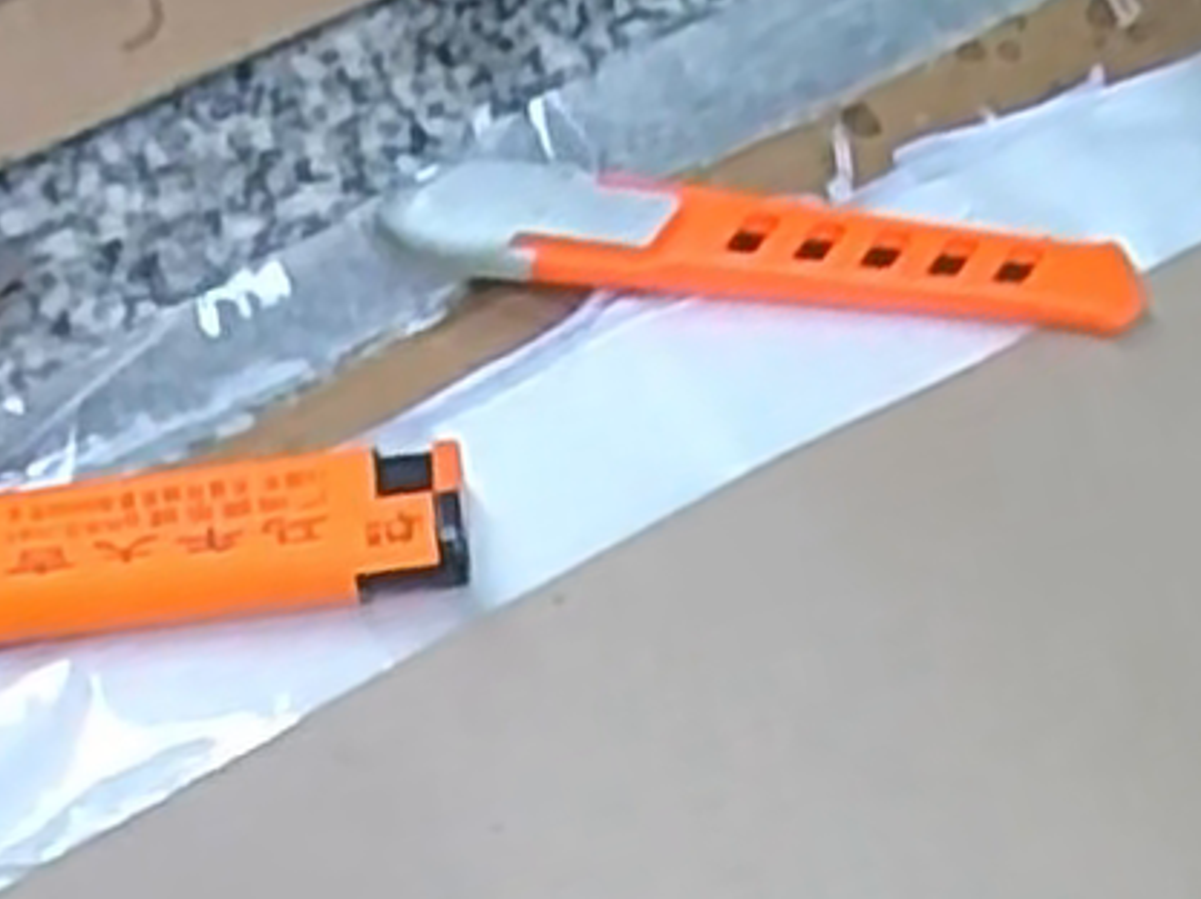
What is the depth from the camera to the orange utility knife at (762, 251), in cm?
34.0
